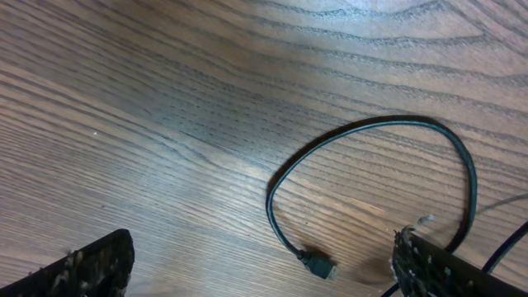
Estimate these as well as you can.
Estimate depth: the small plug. around 0.219 meters
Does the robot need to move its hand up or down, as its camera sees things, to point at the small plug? down
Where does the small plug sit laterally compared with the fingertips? right: 0.043 meters
